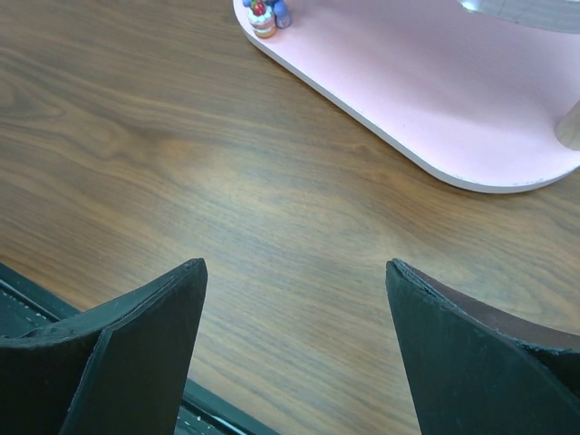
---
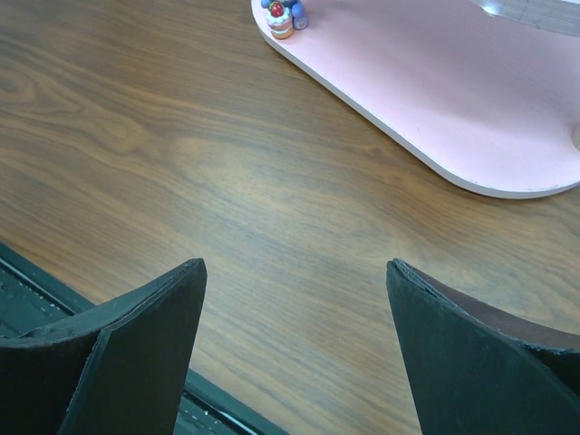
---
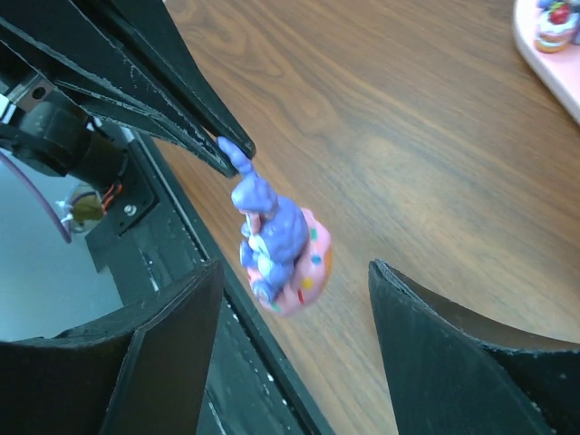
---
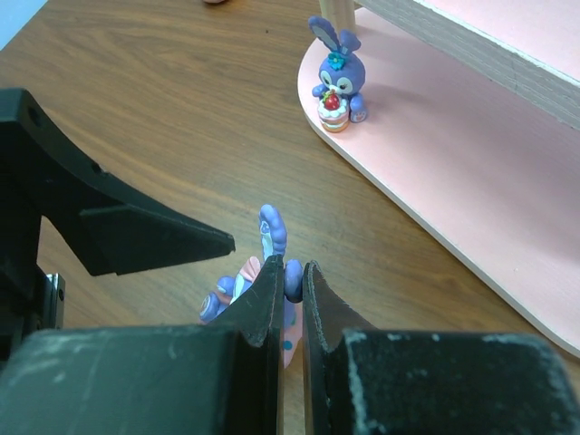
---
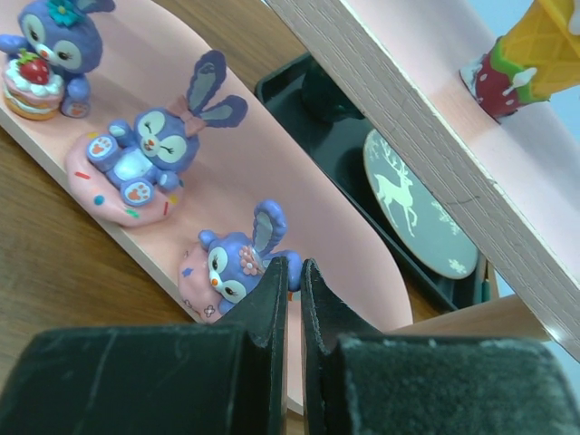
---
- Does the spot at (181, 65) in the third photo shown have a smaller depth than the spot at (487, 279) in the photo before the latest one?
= yes
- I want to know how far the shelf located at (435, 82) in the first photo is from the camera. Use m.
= 0.308
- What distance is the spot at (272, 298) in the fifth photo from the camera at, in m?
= 0.098
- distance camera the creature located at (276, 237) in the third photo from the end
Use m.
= 0.159
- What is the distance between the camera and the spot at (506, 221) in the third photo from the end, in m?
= 0.276
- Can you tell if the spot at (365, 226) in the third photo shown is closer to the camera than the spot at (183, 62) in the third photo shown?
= no
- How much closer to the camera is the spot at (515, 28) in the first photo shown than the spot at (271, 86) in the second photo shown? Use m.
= 0.078
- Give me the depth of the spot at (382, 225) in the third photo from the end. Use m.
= 0.316
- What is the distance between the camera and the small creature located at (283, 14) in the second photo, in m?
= 0.343
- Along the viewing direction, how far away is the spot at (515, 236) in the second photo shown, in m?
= 0.288
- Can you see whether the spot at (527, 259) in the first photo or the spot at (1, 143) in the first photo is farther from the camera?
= spot at (1, 143) in the first photo
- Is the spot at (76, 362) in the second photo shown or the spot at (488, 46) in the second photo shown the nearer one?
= spot at (76, 362) in the second photo shown
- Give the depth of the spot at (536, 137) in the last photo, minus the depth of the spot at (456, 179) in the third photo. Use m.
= -0.152
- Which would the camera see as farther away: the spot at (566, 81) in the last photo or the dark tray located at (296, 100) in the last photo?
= dark tray located at (296, 100) in the last photo
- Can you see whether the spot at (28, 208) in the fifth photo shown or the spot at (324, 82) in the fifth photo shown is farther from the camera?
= spot at (324, 82) in the fifth photo shown
